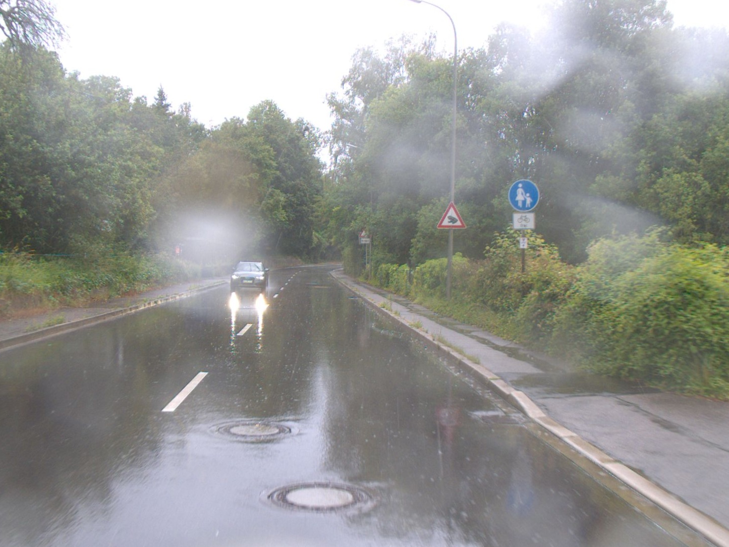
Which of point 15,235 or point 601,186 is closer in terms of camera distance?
point 15,235

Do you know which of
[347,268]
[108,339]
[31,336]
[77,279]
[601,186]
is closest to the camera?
[31,336]

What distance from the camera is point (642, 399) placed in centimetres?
891

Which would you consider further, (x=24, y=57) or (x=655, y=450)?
(x=24, y=57)

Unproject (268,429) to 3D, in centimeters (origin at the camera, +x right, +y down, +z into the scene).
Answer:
(-91, 140, 767)

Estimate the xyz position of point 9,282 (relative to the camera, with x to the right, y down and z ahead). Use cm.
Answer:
(-843, 21, 1904)

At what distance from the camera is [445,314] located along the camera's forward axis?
22903 millimetres

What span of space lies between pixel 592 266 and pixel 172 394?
693cm

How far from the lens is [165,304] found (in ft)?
95.0

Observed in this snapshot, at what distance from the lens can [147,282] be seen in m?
34.9

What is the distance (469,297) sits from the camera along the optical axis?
22.1 meters

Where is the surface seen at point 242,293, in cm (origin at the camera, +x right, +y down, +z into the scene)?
(-645, 102, 4309)

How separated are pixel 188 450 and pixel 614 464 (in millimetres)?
3406

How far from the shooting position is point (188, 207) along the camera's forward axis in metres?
49.1

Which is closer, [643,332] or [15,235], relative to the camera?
[643,332]

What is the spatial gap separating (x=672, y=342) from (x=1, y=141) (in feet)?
70.3

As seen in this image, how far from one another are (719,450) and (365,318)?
46906mm

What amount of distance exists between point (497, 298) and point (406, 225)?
26087 mm

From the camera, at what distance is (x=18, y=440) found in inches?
902

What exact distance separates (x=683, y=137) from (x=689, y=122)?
0.61 metres

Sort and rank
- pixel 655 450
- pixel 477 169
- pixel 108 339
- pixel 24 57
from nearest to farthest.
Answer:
pixel 655 450
pixel 24 57
pixel 108 339
pixel 477 169

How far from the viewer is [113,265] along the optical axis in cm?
3229

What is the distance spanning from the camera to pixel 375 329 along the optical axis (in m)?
53.4
